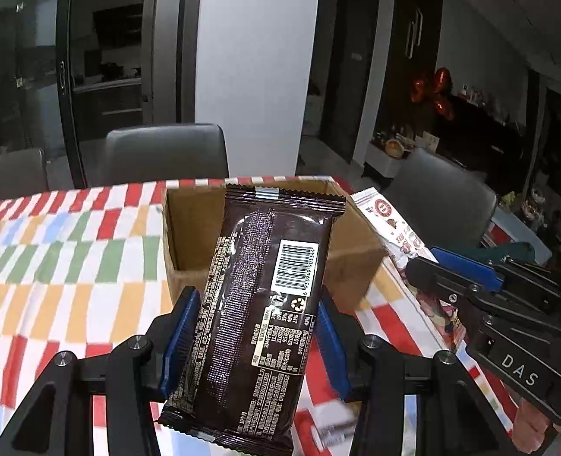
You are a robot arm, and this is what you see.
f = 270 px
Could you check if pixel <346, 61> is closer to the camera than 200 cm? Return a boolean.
false
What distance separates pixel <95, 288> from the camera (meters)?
0.327 m
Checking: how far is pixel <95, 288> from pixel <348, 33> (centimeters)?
353.6 cm
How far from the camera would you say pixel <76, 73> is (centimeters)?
223.8 cm
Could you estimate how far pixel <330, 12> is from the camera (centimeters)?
261.5 cm
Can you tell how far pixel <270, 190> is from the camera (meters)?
0.127 m
